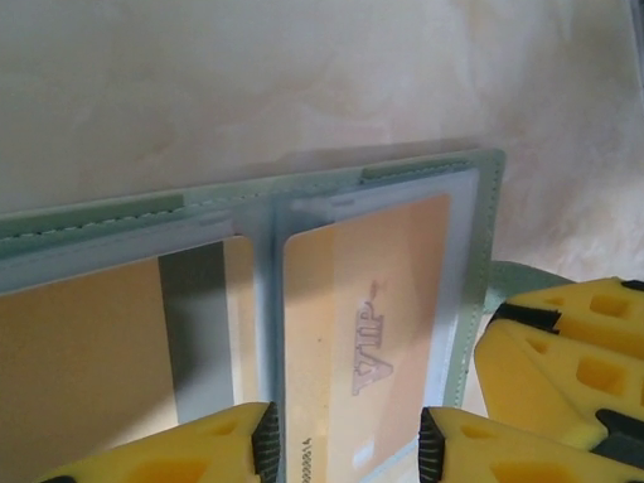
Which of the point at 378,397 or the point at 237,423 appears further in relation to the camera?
the point at 378,397

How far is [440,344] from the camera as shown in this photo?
156 millimetres

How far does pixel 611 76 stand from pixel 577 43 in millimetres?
35

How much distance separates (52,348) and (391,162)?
8.5 centimetres

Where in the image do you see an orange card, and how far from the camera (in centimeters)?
(366, 344), 12.9 centimeters

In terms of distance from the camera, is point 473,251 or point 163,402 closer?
point 163,402

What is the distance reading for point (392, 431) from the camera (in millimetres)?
154

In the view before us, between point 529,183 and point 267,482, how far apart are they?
0.453 feet

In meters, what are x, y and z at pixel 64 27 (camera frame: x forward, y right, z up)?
(0.075, -0.038, 0.032)

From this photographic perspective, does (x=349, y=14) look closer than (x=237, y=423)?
No

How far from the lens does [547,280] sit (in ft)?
0.537

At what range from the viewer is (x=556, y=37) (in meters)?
0.156

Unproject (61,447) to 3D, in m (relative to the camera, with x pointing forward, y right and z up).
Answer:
(0.089, -0.046, -0.036)

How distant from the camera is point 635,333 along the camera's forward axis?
0.385ft

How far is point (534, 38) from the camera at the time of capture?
149mm

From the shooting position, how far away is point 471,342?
0.171m

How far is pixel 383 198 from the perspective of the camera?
119mm

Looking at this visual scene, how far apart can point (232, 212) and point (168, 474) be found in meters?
0.046
